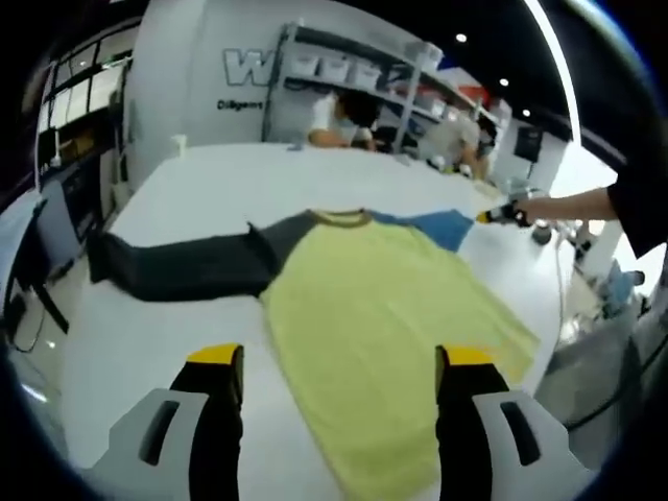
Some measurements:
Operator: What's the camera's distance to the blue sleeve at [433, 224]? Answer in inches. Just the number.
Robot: 20.0
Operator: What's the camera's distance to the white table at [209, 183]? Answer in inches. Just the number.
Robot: 18.4
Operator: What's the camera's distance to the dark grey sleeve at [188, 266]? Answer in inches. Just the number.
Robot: 9.4
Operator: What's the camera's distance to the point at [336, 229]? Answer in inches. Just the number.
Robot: 15.2
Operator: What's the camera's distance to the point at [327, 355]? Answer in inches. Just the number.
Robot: 7.9
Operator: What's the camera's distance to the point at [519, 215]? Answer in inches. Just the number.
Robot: 17.6
